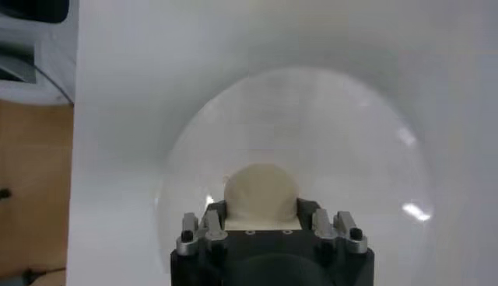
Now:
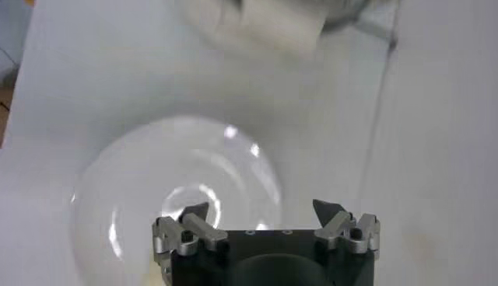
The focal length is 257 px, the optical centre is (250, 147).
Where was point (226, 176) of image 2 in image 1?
[343, 148]
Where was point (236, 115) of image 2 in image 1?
[345, 63]
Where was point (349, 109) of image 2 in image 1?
out of view
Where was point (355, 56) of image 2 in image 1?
out of view
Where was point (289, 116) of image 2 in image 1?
[420, 55]
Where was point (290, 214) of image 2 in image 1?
[437, 194]
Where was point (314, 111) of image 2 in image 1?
[456, 41]
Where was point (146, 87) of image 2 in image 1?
[224, 42]
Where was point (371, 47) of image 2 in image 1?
out of view
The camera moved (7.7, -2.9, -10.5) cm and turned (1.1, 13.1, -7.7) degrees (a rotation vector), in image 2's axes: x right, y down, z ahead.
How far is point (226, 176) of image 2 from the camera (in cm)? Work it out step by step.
In image 1: (343, 148)
Lens distortion: small
With the camera's turn undone = (343, 148) rotated by (-1.1, -13.1, 7.7) degrees = (280, 161)
Shift in x = 280 - 226 = 54 px
Pixels from centre = 280 - 250 = 30 px
Depth = (focal length × move right - pixels from centre × move ahead) / shift = (257 × 7.7 - 30 × (-10.5)) / 54 = (1978.9 - (-315)) / 54 = 2293.9 / 54 = 42.5 cm
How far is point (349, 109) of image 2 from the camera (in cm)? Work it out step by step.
In image 1: out of view, so can't triangulate
Depth ≈ 51.2 cm
